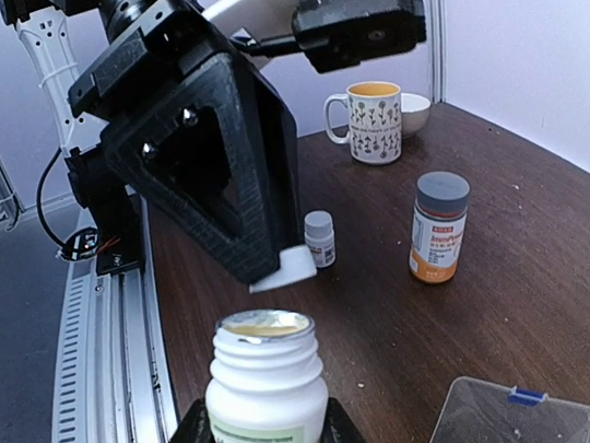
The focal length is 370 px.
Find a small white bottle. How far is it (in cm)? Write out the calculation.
Location: (319, 237)
Edge pixels: (317, 210), (321, 268)
Size in pixels = √((321 − 317)² + (268 − 210)²) = 58 px
True size ≈ 6.5 cm
Depth = focal length × true size / size in pixels = 370 × 6.5 / 58 = 41.5 cm
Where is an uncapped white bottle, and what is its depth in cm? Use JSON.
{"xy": [267, 388], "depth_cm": 6.8}
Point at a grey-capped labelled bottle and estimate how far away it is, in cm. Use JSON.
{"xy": [438, 226], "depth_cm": 31.6}
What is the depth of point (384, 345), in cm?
31.2
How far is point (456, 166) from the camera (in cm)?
54.2
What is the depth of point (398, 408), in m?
0.258
